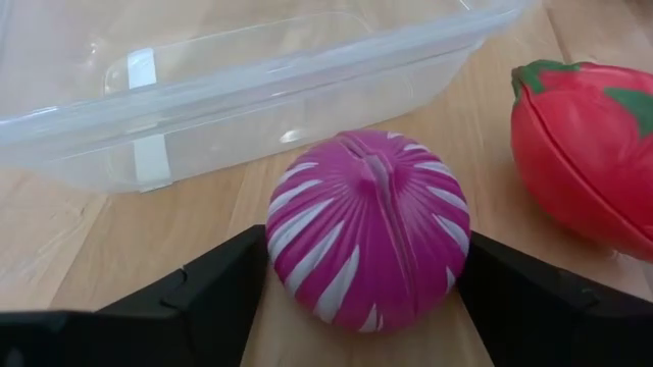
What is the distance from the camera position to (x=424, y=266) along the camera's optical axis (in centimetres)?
8.1

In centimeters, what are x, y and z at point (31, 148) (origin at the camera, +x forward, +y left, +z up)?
(7.3, 6.7, 0.9)

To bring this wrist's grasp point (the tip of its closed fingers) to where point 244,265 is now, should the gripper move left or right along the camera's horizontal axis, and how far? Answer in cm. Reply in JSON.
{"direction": "left", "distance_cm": 3.2}

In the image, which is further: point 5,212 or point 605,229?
point 5,212

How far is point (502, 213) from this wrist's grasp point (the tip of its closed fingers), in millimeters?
56

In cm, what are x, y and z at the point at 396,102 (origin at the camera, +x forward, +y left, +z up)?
(13.7, -2.8, 3.5)

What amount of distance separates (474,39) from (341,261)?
75 millimetres

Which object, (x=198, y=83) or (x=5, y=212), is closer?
(x=198, y=83)

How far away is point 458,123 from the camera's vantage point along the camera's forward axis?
0.468 feet

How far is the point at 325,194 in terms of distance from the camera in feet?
0.277

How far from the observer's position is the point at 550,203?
0.338 feet

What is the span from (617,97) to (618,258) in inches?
2.33

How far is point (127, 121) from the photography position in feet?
0.246

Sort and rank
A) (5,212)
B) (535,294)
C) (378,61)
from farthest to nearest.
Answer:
1. (5,212)
2. (378,61)
3. (535,294)

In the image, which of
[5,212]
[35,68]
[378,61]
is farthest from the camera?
[35,68]

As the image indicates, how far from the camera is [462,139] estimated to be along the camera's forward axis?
5.44 inches

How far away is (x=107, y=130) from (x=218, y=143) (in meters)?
0.047

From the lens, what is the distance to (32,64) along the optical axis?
15.8 centimetres

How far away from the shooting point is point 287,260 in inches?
3.32

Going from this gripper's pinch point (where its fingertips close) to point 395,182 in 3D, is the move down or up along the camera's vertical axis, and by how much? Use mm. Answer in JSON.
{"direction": "up", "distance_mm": 20}

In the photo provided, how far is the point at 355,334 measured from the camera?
10.0 cm

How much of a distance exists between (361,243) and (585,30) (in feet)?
0.627

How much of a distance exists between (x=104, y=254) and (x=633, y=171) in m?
0.158

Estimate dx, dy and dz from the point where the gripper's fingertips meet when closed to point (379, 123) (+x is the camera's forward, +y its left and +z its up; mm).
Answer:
(32, -11, 46)

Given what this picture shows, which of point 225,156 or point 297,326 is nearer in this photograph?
point 297,326

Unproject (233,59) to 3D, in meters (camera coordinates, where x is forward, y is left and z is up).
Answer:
(0.161, 0.047, 0.062)
